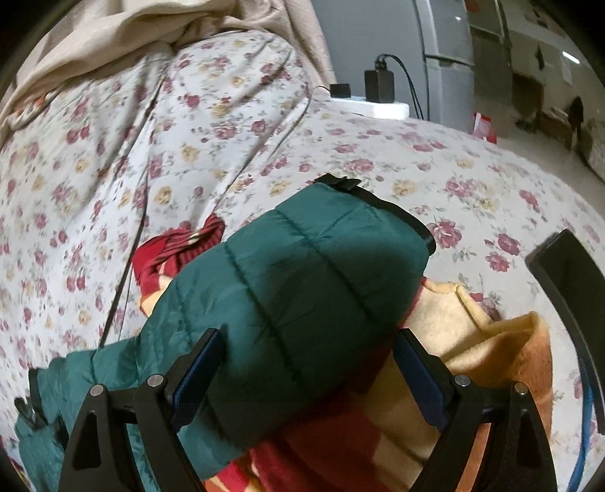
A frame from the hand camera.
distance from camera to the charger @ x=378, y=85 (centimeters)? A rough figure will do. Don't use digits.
thirty-one centimetres
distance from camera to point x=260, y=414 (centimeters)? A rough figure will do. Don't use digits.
ten centimetres
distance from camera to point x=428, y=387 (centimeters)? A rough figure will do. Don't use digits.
seven centimetres
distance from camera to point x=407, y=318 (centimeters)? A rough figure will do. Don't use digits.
thirteen centimetres
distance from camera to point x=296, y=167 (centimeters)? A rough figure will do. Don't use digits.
twenty-seven centimetres
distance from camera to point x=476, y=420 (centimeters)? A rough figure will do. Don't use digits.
four centimetres
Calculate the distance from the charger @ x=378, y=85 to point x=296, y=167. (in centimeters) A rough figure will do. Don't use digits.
twenty-five centimetres
